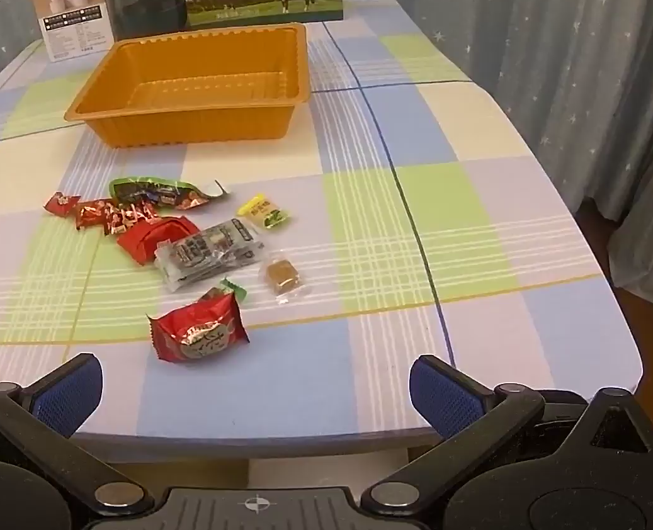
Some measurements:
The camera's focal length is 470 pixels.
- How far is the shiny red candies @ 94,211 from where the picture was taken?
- 412 mm or so.
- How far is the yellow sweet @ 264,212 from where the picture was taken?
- 416 mm or so.
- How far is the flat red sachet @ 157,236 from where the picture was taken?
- 383 mm or so.
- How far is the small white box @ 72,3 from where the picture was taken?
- 639 mm or so.
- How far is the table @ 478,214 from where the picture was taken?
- 432 mm or so.
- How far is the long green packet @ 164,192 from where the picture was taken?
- 419 mm or so.
